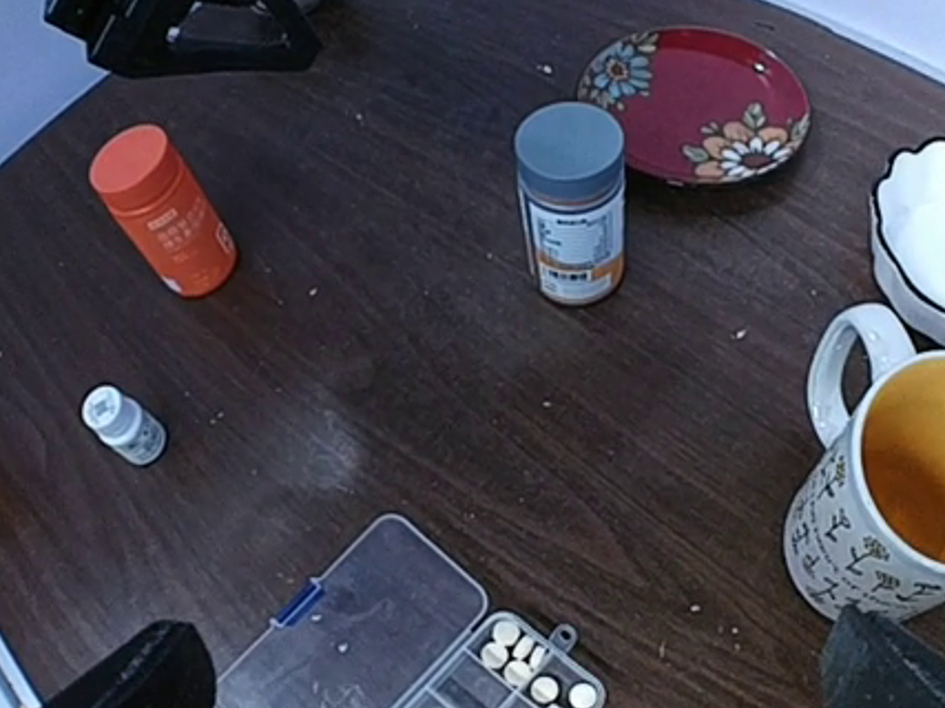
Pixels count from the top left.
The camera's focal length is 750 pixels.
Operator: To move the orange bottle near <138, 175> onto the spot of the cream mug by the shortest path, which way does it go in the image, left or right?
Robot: right
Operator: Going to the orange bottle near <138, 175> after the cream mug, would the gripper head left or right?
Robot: left
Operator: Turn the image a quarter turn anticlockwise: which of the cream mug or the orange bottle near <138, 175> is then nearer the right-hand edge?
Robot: the cream mug
